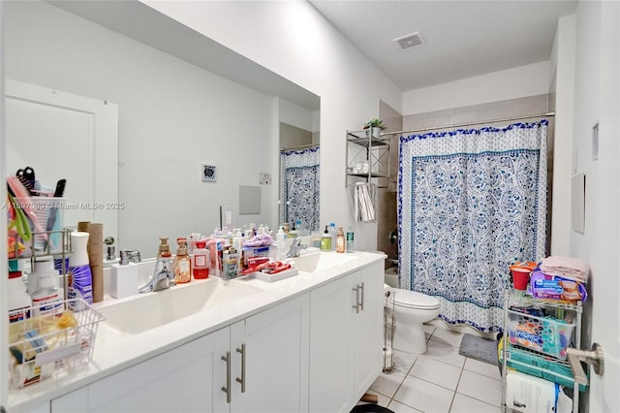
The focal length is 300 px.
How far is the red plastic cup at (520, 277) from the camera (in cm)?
173.4
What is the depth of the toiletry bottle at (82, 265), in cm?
92.2
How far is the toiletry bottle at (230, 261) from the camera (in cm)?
132.8
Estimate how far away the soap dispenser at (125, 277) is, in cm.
106.0
